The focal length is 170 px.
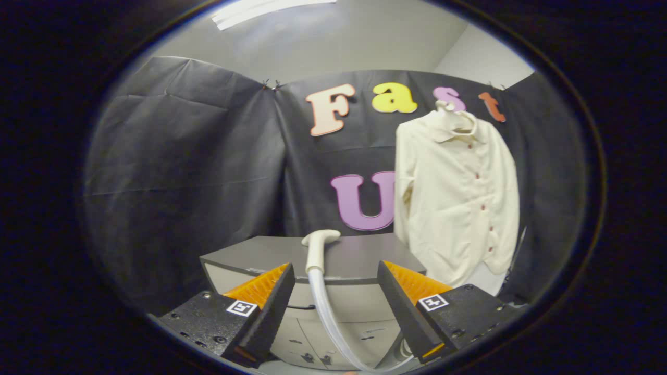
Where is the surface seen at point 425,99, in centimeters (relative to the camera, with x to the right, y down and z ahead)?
(47.4, -58.1, 67.9)

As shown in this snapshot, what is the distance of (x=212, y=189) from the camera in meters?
0.506

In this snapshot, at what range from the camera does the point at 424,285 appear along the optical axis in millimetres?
91

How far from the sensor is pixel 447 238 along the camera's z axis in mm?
361

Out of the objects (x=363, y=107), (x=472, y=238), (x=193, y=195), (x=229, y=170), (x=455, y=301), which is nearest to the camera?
(x=455, y=301)

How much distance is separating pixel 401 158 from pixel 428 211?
0.599 feet

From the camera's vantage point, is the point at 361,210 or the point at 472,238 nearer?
the point at 472,238

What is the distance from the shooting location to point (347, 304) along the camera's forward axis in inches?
9.87

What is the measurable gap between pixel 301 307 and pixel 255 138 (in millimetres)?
771

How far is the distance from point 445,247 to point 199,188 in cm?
79.9

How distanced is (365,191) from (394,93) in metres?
0.628

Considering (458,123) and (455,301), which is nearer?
(455,301)

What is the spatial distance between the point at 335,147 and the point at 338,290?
697 millimetres

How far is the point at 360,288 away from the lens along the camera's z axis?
9.71 inches

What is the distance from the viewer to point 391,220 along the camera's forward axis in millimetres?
743

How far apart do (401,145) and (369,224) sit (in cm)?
45.3

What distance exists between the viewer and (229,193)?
0.561 metres

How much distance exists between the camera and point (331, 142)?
78.9cm

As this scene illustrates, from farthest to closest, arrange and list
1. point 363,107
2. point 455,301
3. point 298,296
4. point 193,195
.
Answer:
point 363,107, point 193,195, point 298,296, point 455,301

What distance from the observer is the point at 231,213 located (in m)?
0.555

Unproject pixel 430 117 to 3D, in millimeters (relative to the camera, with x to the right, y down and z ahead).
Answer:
(281, -264, 410)

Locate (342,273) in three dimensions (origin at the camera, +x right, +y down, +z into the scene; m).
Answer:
(0.010, 0.157, 0.265)

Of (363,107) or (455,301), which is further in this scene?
(363,107)
